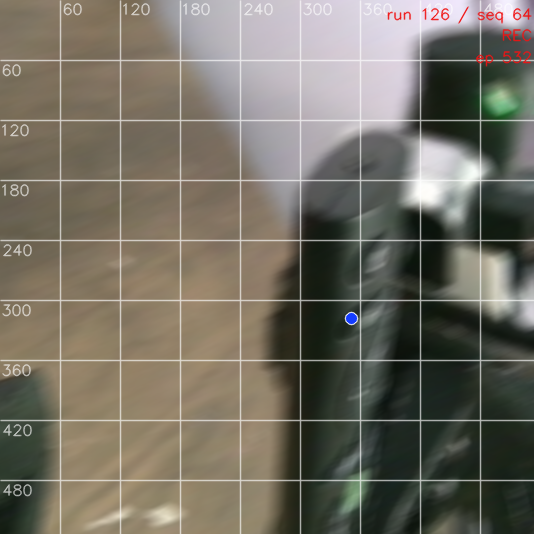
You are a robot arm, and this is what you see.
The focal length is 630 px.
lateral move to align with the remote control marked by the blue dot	0.015 m to the right.
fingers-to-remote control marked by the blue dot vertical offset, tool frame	0.008 m up.
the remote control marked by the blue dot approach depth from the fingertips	0.012 m.
